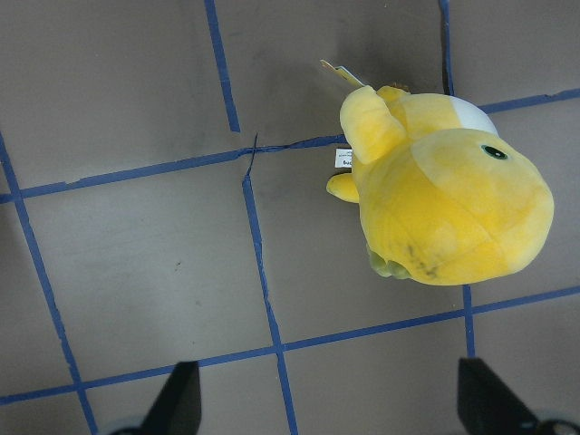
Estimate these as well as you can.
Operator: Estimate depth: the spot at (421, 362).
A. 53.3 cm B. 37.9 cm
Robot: A.
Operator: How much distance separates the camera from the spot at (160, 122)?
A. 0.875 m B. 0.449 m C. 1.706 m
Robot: B.
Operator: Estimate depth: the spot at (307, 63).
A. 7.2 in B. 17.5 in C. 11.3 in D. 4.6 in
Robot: B.
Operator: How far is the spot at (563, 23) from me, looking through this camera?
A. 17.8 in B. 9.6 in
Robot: A.
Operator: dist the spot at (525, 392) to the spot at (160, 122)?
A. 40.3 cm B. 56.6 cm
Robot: B.
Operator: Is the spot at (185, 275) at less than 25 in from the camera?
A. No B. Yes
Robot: B.
